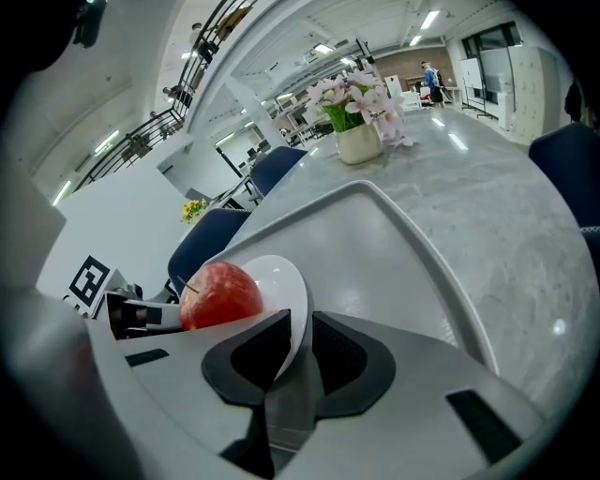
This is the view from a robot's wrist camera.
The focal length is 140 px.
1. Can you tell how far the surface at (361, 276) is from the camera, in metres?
Approx. 0.124 m
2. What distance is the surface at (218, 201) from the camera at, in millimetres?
Approx. 1071 mm
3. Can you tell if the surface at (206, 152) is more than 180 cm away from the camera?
Yes
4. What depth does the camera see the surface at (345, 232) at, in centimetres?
Approx. 16.5 cm
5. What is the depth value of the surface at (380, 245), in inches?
Approx. 5.2 in
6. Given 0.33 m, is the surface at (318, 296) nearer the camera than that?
Yes
